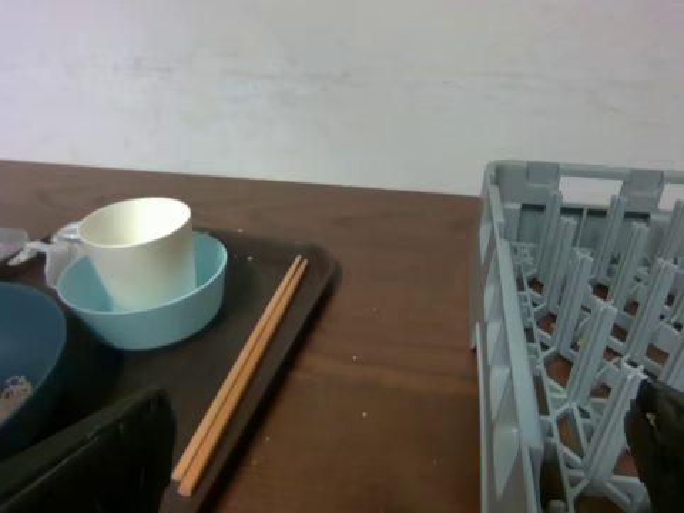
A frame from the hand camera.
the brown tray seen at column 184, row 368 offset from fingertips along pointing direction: 19.2 cm
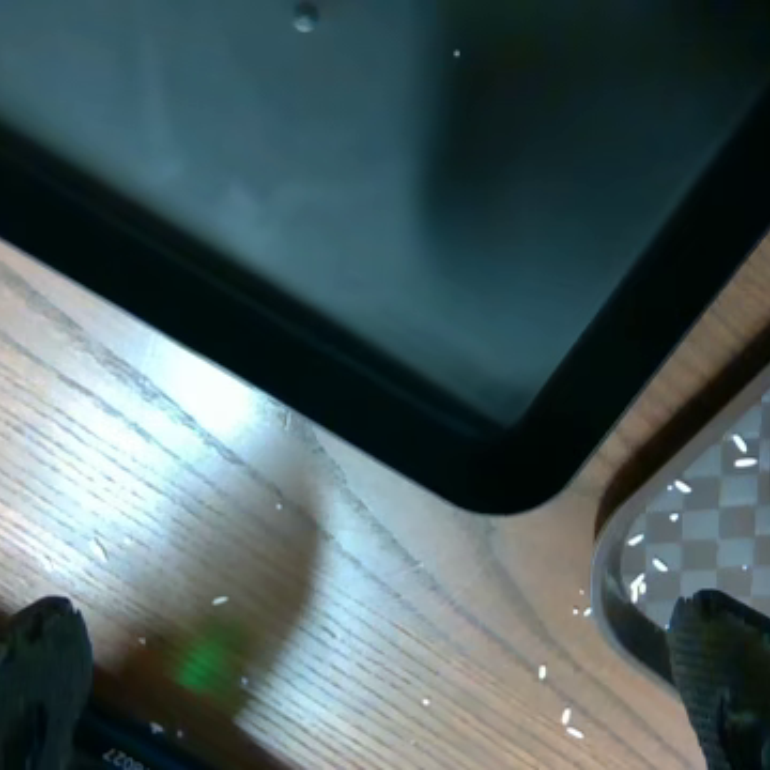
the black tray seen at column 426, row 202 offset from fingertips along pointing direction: 14.8 cm
